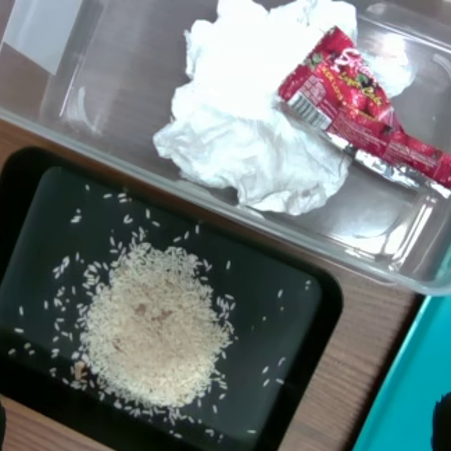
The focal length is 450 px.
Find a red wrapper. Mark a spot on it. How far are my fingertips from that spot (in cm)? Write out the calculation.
Where the fingertips would meet: at (216, 411), depth ~ 9.5 cm
Red wrapper: at (332, 90), depth ~ 31.3 cm
Forward = object depth - fingertip depth = 31.3 - 9.5 = 21.8 cm
Right of the fingertips ~ 7.8 cm
Down from the fingertips ~ -14.6 cm
Total distance = sqrt(forward**2 + right**2 + down**2) = sqrt(21.8**2 + 7.8**2 + (-14.6)**2) = 27.4 cm
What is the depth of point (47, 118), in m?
0.36
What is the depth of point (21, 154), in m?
0.37
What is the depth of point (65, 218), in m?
0.37
